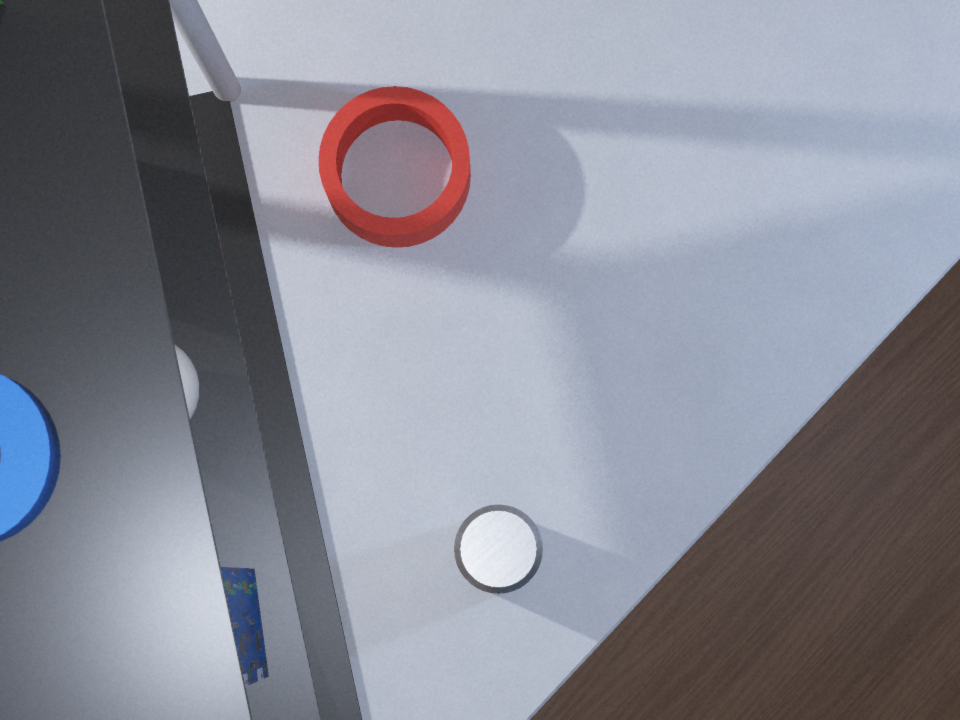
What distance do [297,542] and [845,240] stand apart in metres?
0.419

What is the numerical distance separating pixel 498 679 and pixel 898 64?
1.624 feet

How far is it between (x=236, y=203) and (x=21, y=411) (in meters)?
0.579

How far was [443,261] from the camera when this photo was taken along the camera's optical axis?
4.307 feet

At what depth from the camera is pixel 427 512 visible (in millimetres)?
1294

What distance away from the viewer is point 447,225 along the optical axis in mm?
1307

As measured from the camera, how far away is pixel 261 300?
1.305m

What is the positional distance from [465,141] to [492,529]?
0.883 ft

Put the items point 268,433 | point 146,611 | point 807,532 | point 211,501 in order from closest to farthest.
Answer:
1. point 146,611
2. point 211,501
3. point 268,433
4. point 807,532

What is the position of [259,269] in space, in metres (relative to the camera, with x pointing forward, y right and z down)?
(1.307, -0.148, -0.061)

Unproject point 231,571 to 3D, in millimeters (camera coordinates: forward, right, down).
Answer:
(928, -118, 101)

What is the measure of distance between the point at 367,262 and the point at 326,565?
0.205 meters

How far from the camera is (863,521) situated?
1903mm

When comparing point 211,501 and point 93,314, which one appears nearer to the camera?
point 93,314

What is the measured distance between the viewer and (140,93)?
41.37 inches

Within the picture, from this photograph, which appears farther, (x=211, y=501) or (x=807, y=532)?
(x=807, y=532)

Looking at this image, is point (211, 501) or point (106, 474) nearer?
point (106, 474)

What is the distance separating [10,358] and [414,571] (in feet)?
1.830

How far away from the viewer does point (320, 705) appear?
1.275 metres

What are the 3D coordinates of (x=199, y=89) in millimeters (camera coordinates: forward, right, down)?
(1327, -191, -184)

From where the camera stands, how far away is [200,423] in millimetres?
1031

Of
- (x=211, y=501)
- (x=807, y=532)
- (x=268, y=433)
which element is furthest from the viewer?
(x=807, y=532)

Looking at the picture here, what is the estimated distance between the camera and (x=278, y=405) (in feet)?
4.255
